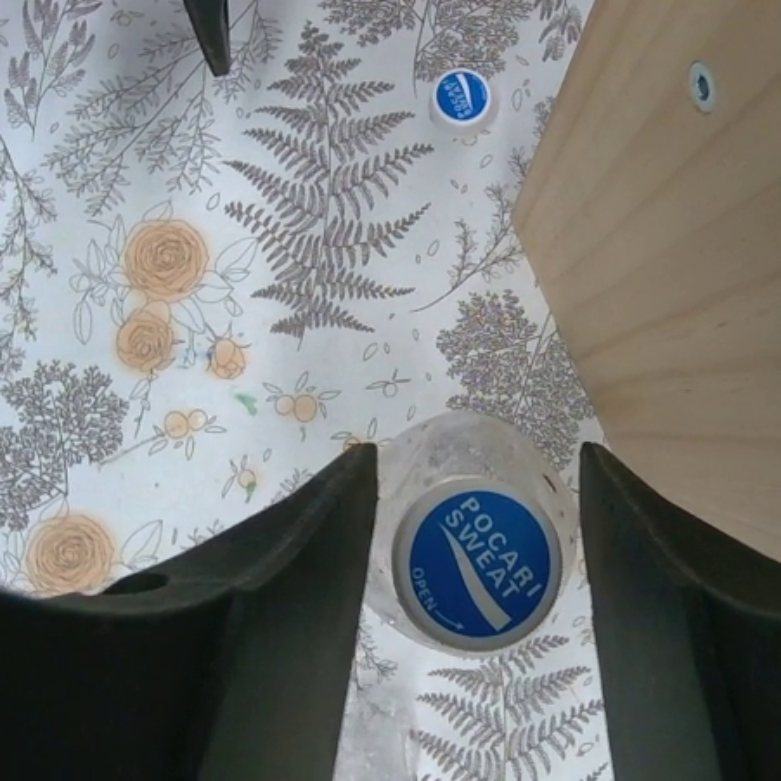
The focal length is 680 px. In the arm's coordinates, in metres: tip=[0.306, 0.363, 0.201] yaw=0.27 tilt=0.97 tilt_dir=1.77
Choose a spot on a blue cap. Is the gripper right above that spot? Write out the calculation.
Blue cap: at (480, 563)
Spot straight below the gripper: (477, 460)
Error right in the picture ≈ -0.002 m
Error up in the picture ≈ -0.016 m
Picture right, in the arm's axes = (cos(yaw), sin(yaw)) = (cos(0.27), sin(0.27)) = (0.964, 0.267)
Picture up, in the arm's axes = (-sin(yaw), cos(yaw)) = (-0.267, 0.964)
Move = error right · picture right + error up · picture up = -0.002 · (0.964, 0.267) + (-0.016) · (-0.267, 0.964) = (0.002, -0.016) m
Target = tip + move = (0.306, 0.363) + (0.002, -0.016) = (0.308, 0.347) m
Distance to move = √(0.002² + (-0.016)²) = 0.016 m
Lined up (within 0.02 m)? 0.016 < 0.02, so yes
